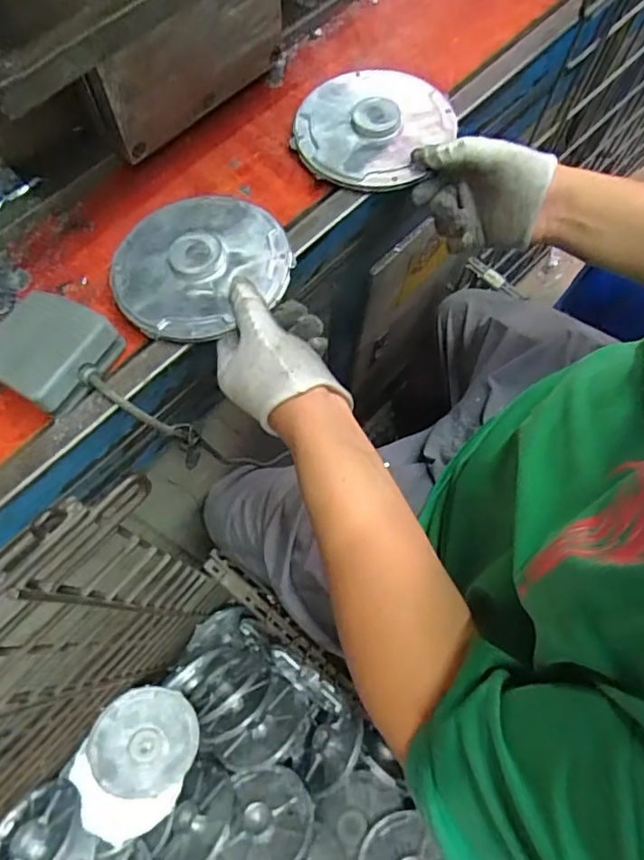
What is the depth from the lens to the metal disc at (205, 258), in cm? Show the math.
Edges: (110, 266), (293, 266)
Actual size across the line of sight ≈ 14.6 cm
Size in the image = 293 - 110 = 183 px
Focal length ≈ 570 px
Depth = focal length · actual size / size in the image = 570 · 14.6 / 183 = 45.5 cm
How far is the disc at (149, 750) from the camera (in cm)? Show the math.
Edges: (85, 745), (199, 745)
Actual size across the line of sight ≈ 15.1 cm
Size in the image = 199 - 85 = 114 px
Depth = focal length · actual size / size in the image = 570 · 15.1 / 114 = 75.5 cm
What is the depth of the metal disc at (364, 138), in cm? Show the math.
Edges: (292, 130), (458, 130)
Actual size across the line of sight ≈ 15.1 cm
Size in the image = 458 - 292 = 166 px
Depth = focal length · actual size / size in the image = 570 · 15.1 / 166 = 51.8 cm
